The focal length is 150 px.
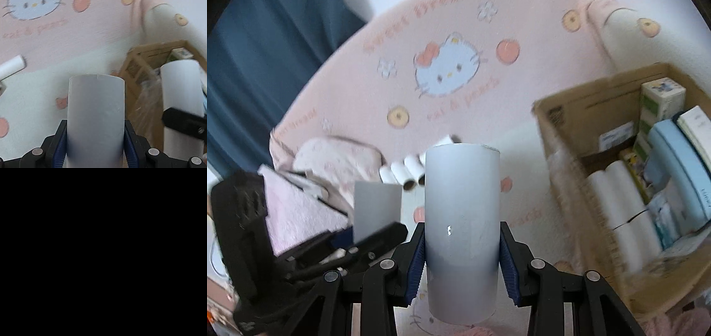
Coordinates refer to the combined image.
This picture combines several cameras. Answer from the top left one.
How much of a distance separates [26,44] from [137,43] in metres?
0.443

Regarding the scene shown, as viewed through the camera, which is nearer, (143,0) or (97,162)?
(97,162)

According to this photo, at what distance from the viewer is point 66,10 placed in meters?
0.457

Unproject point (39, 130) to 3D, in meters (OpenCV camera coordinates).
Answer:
(-0.156, 0.115, 0.321)

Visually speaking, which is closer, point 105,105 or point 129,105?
point 105,105

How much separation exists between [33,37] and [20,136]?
0.309 m

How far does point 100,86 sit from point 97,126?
0.088ft

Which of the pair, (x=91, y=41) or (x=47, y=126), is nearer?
(x=47, y=126)

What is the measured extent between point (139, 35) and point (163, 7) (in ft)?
0.545

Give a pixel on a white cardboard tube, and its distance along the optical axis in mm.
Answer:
(94, 138), 93 mm

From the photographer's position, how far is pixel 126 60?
0.987 feet

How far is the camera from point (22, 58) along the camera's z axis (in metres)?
0.416

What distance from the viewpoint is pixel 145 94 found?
274 mm

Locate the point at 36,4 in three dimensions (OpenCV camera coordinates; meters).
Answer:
(-0.211, -0.255, 0.381)

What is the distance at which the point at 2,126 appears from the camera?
291mm

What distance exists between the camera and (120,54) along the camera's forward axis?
0.588m

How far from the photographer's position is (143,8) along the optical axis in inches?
21.09

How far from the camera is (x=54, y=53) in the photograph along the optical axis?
47.4cm
